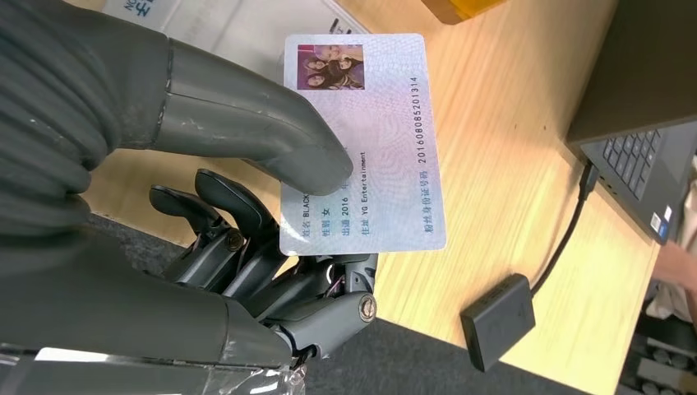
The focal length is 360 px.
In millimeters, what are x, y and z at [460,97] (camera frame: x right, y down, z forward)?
(112, -103, 350)

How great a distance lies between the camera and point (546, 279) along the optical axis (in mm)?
426

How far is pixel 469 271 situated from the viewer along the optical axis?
1.222ft

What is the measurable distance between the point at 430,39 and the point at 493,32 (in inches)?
3.39

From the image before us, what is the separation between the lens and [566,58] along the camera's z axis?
421mm

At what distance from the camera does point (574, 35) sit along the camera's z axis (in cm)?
42.5

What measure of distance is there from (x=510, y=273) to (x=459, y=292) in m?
0.078

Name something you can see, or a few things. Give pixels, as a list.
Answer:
- ID card [366,140]

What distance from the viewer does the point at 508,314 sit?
0.378 m

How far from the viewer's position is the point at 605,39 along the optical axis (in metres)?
0.451

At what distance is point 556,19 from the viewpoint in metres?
0.407

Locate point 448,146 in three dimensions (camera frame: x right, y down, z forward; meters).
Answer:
(0.099, -0.055, 0.347)

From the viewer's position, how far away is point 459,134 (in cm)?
35.3
